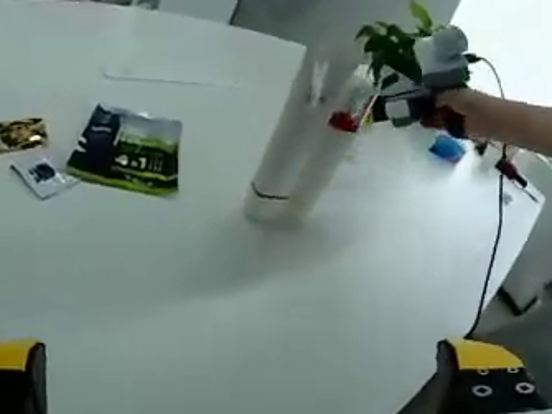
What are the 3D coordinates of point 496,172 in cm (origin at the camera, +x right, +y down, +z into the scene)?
(88.5, -12.4, 118.6)

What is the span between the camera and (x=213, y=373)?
218mm

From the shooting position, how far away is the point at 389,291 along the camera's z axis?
1.189 feet

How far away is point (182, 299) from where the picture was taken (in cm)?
25.4

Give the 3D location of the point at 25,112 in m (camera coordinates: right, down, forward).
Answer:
(-0.302, -0.111, 0.331)

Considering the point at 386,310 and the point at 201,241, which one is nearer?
the point at 201,241

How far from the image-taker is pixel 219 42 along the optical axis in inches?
35.04

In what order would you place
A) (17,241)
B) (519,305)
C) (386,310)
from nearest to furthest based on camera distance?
1. (17,241)
2. (386,310)
3. (519,305)

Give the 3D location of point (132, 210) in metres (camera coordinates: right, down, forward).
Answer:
(-0.131, 0.004, 0.300)

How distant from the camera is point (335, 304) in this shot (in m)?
0.316

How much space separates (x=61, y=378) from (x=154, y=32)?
0.814 metres

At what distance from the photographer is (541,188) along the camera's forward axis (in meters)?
1.841

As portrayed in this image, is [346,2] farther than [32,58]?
Yes

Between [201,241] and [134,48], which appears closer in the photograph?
[201,241]

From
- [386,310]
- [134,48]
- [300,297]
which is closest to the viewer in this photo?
[300,297]

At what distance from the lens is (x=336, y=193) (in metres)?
0.479

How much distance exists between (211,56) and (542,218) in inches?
90.88

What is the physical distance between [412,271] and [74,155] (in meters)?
0.411

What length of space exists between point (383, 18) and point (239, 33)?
1.952m

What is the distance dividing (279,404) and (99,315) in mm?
140

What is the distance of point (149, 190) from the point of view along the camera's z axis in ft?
1.073

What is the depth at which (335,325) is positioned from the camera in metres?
0.296

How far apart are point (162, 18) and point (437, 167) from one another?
2.886 ft
